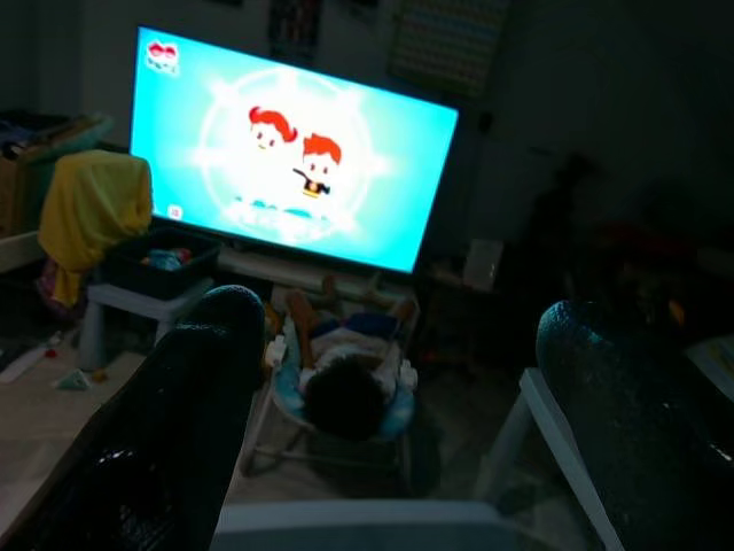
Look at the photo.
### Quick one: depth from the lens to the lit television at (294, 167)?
167.6 cm

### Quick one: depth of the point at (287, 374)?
114.9 cm

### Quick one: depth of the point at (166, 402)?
6.7 cm

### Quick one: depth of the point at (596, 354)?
8.3 cm

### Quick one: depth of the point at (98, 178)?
126.2 cm

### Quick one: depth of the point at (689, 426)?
6.5 cm

